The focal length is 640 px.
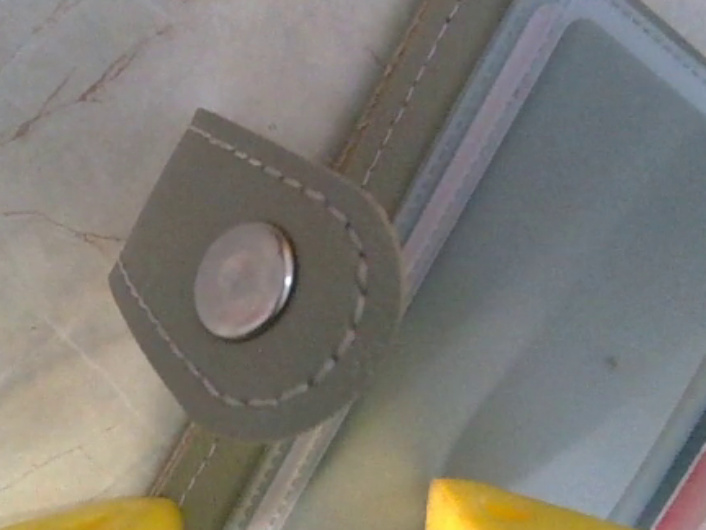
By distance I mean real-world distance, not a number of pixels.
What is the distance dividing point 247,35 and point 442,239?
0.035 metres

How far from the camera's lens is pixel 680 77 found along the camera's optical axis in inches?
3.59

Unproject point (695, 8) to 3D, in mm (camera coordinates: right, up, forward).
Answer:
(50, 38, 100)

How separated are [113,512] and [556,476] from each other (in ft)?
0.216

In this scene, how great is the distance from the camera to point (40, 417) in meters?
0.078

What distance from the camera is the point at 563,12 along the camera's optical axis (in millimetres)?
85

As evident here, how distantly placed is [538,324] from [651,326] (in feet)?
0.067

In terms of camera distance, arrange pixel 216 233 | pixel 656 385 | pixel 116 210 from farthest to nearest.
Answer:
pixel 656 385, pixel 116 210, pixel 216 233

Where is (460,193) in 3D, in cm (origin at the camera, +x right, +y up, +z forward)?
(1.4, 0.9, 8.5)

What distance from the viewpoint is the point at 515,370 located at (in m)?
0.094

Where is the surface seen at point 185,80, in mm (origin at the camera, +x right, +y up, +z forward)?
(-20, 22, 75)

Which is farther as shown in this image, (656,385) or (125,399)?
(656,385)

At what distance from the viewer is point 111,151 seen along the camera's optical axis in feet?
0.241

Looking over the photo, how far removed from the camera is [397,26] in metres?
0.083

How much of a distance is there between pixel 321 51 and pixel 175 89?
0.062ft

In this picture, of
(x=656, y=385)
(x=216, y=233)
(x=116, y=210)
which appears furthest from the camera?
(x=656, y=385)

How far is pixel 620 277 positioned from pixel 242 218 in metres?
0.065

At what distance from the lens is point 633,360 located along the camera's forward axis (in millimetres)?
101

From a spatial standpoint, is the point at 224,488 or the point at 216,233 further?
the point at 224,488

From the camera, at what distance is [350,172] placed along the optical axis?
8.2cm

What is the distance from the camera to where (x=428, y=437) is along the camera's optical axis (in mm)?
92

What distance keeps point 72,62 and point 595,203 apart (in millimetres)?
70

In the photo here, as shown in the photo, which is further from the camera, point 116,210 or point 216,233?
point 116,210
